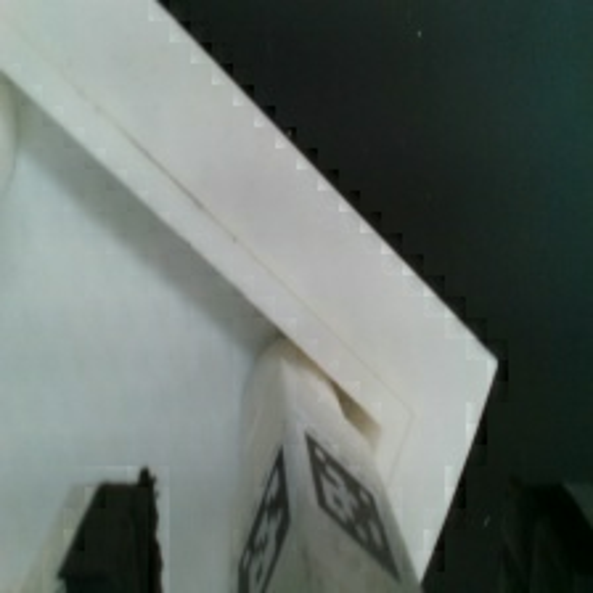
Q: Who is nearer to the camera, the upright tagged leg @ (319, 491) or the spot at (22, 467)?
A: upright tagged leg @ (319, 491)
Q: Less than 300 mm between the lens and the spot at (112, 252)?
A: Yes.
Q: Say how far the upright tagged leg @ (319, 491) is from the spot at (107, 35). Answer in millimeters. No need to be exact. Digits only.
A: 82
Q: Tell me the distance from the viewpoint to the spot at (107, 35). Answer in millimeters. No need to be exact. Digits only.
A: 107
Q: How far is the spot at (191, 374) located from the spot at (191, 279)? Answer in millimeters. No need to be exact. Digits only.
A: 19
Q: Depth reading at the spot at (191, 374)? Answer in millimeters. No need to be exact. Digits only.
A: 144
